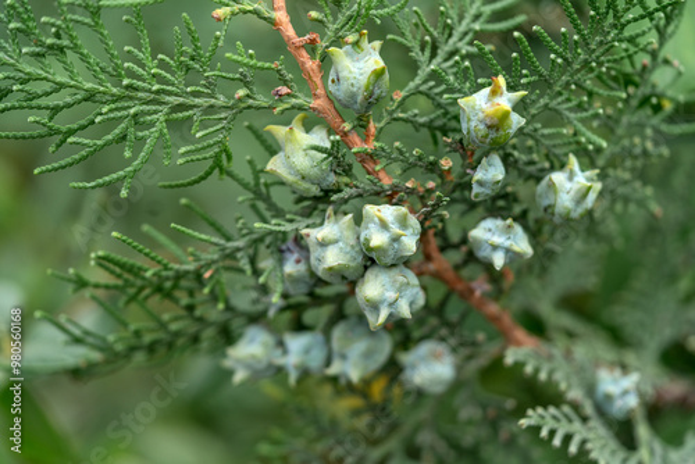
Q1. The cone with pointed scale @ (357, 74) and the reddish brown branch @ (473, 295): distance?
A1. 0.073m

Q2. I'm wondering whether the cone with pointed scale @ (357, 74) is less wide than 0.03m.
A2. yes

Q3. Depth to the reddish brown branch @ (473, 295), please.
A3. 0.252m

